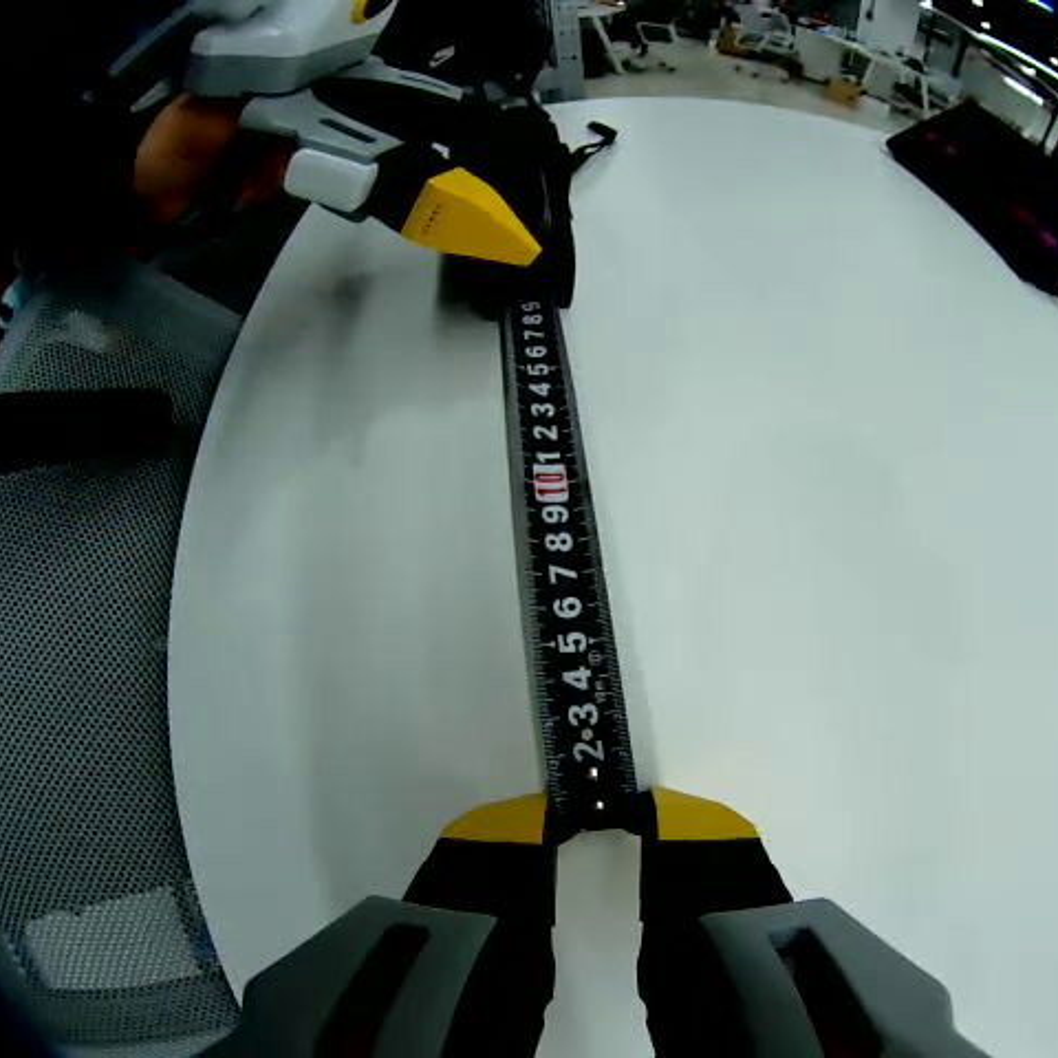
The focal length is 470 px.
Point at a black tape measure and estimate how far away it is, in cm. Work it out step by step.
Pixel: (574, 660)
Edge pixels: (518, 573), (601, 560)
Span in the image = sqrt((601 - 518)^2 + (573 - 560)^2) = 84 px
Physical span: about 2.3 cm
Depth = focal length * physical span / span in the image = 470 * 2.3 / 84 = 12.9 cm
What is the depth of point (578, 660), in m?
0.118
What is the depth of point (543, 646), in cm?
12.0
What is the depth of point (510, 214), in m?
0.131
